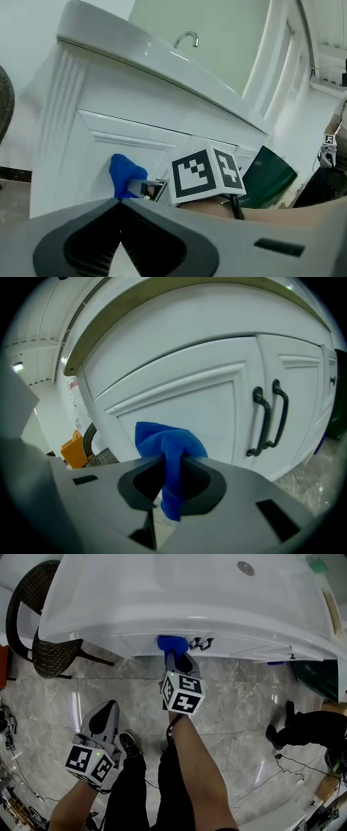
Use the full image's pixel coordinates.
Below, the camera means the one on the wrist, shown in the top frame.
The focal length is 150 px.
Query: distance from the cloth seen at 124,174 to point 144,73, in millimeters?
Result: 197 mm
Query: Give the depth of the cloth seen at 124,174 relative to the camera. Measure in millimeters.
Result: 288 mm
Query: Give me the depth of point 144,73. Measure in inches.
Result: 9.6 in
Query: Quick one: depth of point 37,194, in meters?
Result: 0.212 m
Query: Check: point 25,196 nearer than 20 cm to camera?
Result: nope
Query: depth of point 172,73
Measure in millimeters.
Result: 240 mm
